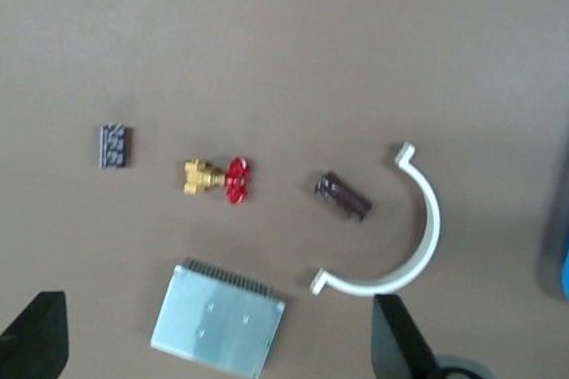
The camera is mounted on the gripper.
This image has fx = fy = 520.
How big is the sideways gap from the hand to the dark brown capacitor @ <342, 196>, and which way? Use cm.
right 10.9 centimeters
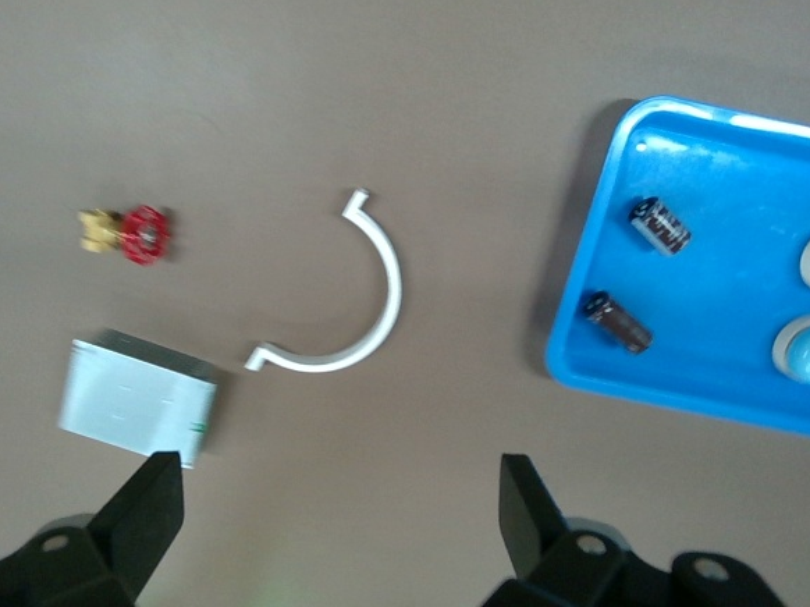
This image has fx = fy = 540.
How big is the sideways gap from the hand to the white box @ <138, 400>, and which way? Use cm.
left 21.3 centimeters
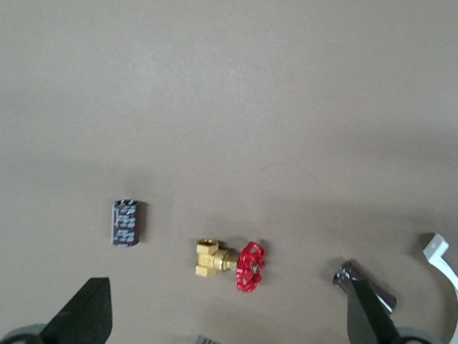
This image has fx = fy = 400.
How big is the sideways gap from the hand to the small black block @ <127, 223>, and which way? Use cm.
left 12.8 centimeters
